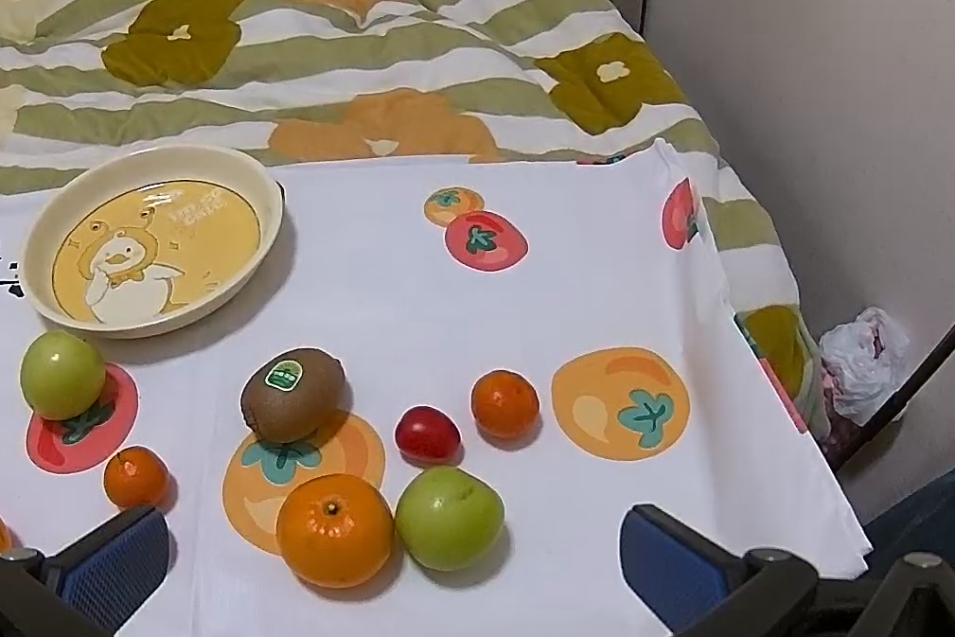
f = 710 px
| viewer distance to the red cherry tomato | 38.8 cm |
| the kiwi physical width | 6.3 cm |
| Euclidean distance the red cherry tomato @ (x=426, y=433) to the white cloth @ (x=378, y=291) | 13.3 cm |
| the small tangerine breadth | 3.9 cm |
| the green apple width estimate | 5.2 cm |
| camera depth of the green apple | 33.3 cm |
